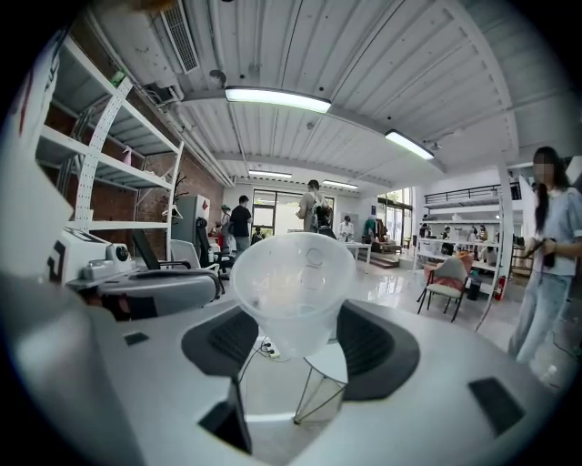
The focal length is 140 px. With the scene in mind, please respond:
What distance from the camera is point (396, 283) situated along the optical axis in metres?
2.522

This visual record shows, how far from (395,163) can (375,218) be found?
2.487 meters

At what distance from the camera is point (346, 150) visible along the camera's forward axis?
2766mm

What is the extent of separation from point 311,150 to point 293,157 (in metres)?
0.551

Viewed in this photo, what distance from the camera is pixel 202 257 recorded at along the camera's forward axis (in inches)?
74.29

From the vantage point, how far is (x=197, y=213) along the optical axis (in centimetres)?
198.9

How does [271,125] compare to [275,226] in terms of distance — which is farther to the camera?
[275,226]

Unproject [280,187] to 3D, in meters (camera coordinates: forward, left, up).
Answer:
(4.619, 0.531, 1.545)

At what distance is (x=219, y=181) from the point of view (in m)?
4.258

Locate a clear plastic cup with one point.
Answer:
(294,290)

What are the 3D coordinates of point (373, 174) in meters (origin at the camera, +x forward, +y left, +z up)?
(3.719, -2.379, 1.760)

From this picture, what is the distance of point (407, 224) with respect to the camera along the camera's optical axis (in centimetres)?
479.2

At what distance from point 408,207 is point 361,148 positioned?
13.037 feet

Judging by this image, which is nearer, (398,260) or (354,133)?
(354,133)

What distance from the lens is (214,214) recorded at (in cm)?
404.1

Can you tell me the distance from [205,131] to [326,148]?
263.7cm

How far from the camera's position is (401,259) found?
12.393ft

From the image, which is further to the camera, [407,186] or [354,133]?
[407,186]
